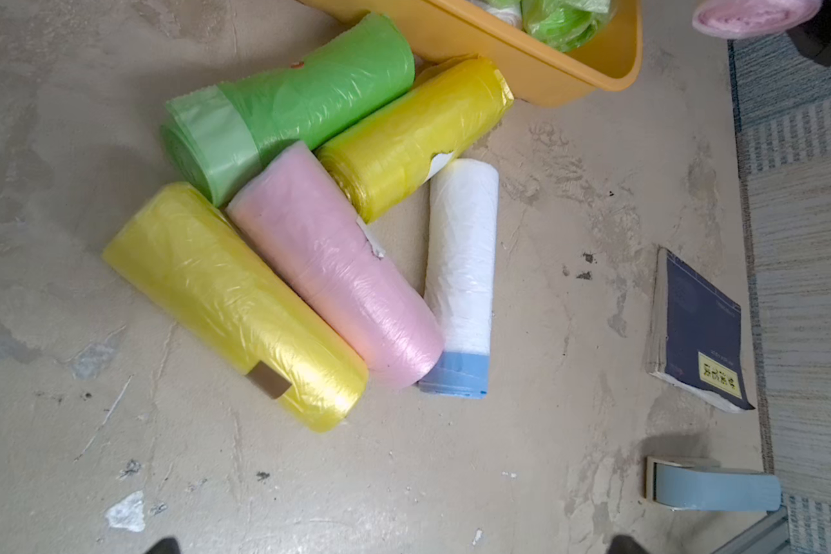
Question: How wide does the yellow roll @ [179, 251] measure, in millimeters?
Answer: around 42 millimetres

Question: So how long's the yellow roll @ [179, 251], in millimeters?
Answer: around 125 millimetres

